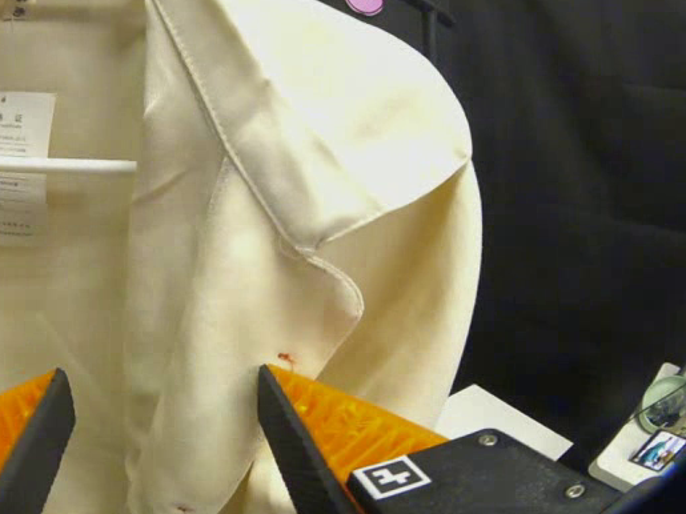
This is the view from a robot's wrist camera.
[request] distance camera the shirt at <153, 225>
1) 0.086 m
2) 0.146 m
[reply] 2)
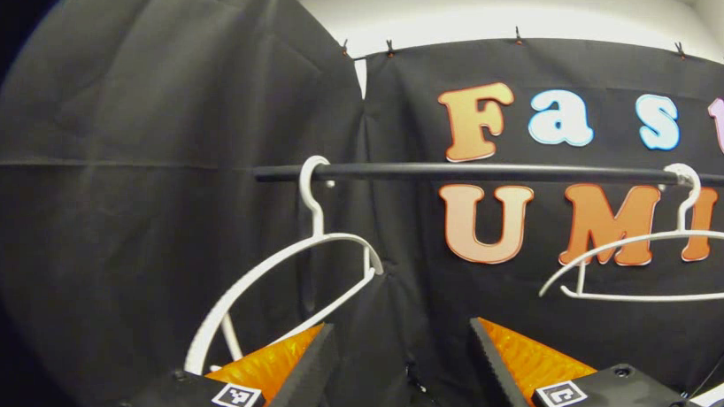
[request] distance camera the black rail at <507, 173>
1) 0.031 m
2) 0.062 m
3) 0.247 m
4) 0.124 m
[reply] 3)
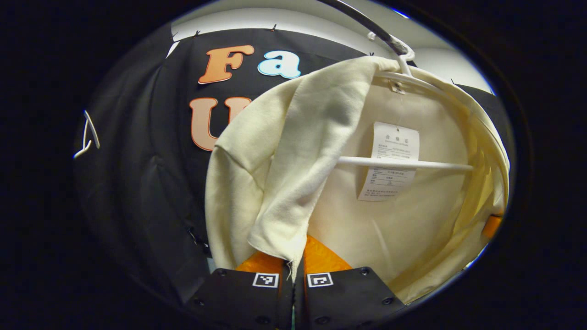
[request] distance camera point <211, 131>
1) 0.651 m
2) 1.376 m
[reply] 1)
